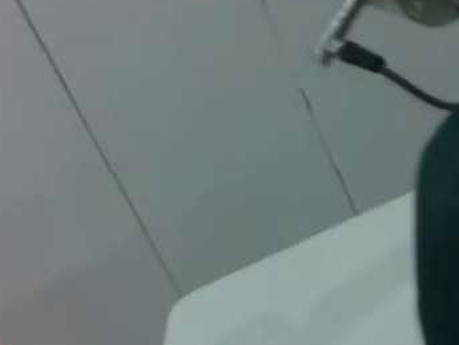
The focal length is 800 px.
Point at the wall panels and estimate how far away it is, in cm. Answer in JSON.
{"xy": [140, 157], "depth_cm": 130.2}
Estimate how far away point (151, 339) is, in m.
1.470
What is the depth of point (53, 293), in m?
1.417
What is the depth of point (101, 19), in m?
1.201
